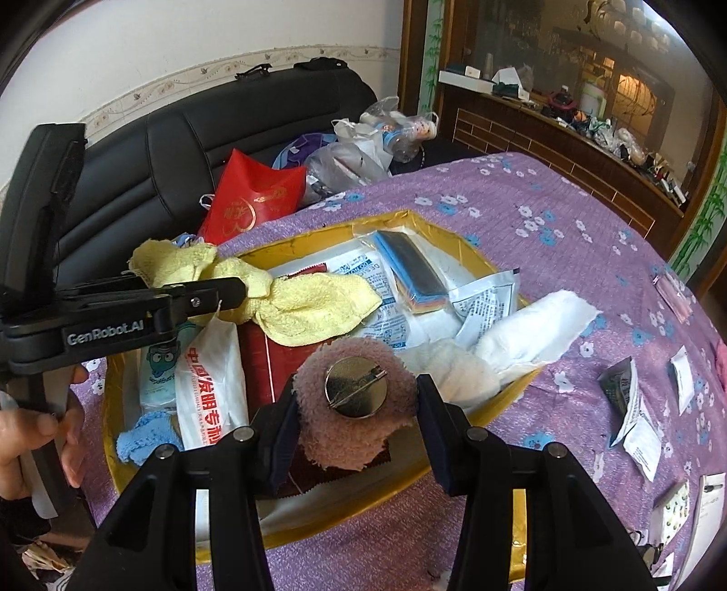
Give the pixel coordinates of a gold-rimmed tray. Answer null if you can't see it. [501, 402]
depth from camera for point [517, 332] 15.0 cm
Locate the limp yellow towel and estimate the distance from the camera (cm). Answer null if you can't see it. [314, 309], 17.7 cm
